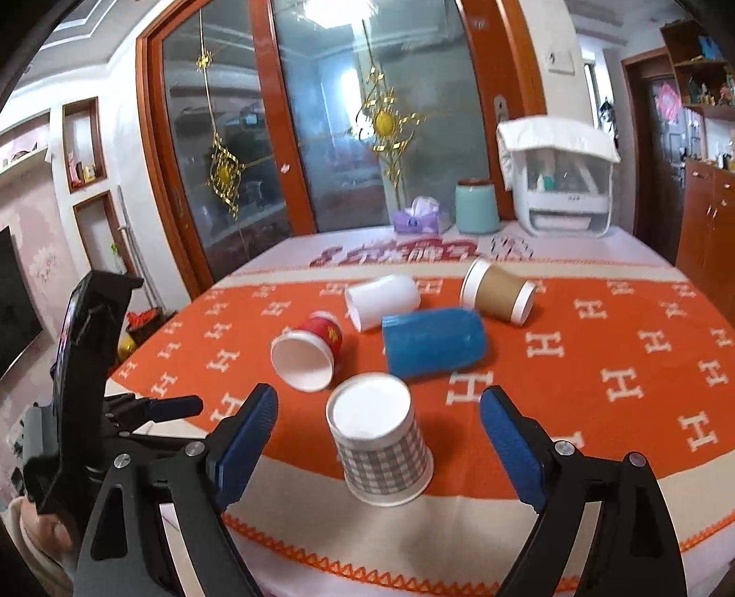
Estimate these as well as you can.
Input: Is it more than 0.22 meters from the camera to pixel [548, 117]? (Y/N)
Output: Y
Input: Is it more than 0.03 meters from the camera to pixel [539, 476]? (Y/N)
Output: Y
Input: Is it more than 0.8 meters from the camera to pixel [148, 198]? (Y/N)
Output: Y
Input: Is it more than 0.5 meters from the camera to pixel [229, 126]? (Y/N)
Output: Y
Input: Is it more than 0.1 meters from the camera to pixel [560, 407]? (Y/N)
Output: Y
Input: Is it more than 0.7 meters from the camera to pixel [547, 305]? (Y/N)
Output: N
